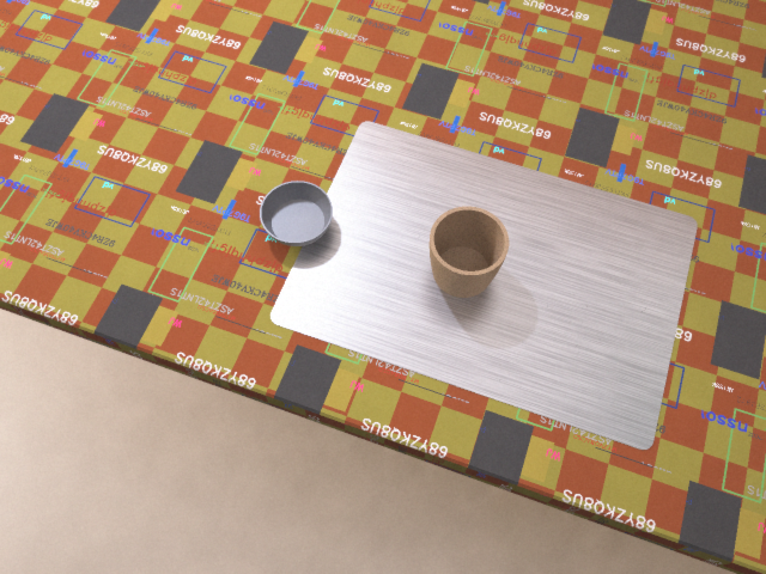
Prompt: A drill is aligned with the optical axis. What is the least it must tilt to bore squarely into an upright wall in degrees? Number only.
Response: 64

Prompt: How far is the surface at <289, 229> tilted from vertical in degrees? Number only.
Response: 90

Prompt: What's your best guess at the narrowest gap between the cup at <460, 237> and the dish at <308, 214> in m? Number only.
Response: 0.084

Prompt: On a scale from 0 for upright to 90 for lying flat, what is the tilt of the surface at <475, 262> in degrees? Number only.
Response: 90

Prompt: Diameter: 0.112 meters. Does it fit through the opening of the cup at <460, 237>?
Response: nope

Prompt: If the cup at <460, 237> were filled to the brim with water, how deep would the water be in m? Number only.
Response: 0.048

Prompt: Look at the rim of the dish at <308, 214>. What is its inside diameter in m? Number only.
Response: 0.057

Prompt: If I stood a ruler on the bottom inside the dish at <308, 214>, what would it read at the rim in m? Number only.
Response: 0.016

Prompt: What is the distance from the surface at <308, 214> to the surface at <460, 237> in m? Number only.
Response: 0.128

